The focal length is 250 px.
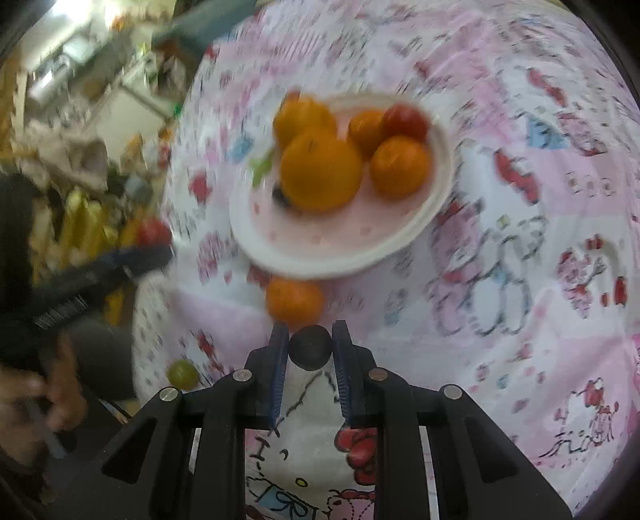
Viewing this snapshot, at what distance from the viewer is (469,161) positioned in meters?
0.14

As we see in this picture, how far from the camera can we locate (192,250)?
246 millimetres

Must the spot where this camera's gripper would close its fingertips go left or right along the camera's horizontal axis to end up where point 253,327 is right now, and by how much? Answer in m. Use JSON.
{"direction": "left", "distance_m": 0.048}

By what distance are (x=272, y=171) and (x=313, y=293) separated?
0.14 m

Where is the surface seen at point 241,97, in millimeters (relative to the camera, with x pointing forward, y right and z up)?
(293, -102, 250)

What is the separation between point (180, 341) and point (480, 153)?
31.5cm

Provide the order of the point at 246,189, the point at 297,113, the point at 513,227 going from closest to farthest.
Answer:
the point at 513,227, the point at 297,113, the point at 246,189

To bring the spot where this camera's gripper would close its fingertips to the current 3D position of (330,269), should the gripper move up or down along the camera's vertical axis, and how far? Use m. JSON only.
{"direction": "up", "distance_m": 0.035}

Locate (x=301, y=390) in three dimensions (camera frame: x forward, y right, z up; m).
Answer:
(0.162, -0.007, -0.089)

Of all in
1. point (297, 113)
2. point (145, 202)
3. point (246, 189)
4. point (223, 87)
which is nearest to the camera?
point (297, 113)

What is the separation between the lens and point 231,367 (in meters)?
0.19

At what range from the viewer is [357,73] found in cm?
22.0

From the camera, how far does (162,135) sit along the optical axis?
1.81 meters

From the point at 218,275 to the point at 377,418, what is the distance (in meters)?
0.20

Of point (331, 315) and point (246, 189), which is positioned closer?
point (331, 315)

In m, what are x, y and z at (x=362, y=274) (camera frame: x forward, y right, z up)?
(0.171, 0.037, -0.005)

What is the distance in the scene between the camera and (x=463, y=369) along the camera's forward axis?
117 millimetres

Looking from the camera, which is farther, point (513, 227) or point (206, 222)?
point (206, 222)

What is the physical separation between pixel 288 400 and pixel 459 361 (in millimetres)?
120

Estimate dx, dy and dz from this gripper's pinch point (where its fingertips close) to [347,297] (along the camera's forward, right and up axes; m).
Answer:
(0.043, 0.025, 0.015)

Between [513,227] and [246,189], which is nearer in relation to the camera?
[513,227]

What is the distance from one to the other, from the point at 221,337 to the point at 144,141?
217.5 centimetres

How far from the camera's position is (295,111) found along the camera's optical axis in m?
0.18

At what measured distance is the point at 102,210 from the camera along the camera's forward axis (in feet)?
3.74

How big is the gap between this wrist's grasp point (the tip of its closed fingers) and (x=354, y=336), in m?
0.04

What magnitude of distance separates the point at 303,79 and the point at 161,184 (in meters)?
1.67

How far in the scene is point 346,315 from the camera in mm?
169
